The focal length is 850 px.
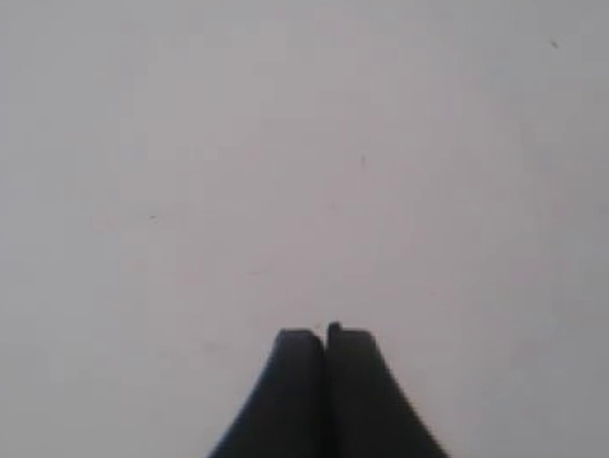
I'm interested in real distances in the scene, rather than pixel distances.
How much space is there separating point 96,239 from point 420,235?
120 millimetres

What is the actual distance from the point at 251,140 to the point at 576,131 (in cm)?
13.5

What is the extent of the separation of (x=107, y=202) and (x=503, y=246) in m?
0.15

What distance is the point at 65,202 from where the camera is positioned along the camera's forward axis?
1.104 ft

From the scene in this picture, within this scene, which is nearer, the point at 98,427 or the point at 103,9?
the point at 98,427

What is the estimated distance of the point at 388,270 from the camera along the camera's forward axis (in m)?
0.30

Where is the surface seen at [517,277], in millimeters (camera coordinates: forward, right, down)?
(299, 74, 17)

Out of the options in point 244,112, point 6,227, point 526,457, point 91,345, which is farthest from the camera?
point 244,112

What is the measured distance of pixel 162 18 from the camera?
43.2 centimetres

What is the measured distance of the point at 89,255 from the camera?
12.45 inches

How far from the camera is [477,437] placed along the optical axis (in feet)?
0.84

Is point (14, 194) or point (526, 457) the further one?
point (14, 194)

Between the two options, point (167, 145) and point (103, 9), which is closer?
point (167, 145)

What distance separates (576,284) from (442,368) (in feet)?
0.19

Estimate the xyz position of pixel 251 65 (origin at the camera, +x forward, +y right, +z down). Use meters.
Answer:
(0.399, -0.025, -0.077)

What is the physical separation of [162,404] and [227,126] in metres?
0.14

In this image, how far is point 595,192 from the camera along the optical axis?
1.074ft

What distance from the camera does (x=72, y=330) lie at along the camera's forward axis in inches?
11.49

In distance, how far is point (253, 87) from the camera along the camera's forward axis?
38.5cm

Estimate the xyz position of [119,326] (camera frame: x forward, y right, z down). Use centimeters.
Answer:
(29.2, -6.2, 3.2)

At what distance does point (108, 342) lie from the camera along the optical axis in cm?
28.8

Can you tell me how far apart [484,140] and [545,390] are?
4.76 inches

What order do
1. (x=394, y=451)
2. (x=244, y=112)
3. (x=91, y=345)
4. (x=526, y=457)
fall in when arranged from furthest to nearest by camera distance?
(x=244, y=112) → (x=91, y=345) → (x=526, y=457) → (x=394, y=451)
